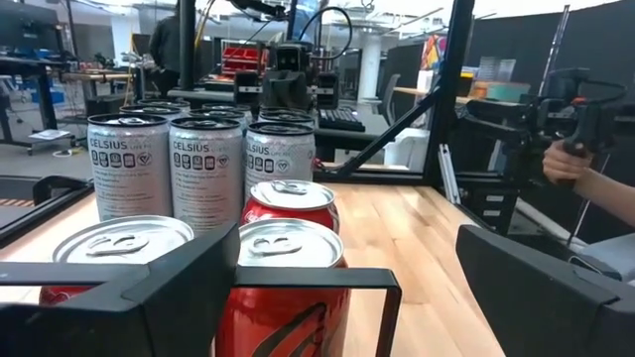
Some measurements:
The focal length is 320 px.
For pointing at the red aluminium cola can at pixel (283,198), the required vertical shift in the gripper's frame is down.
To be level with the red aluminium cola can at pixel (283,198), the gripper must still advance 87mm.
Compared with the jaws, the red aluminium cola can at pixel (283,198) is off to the left.
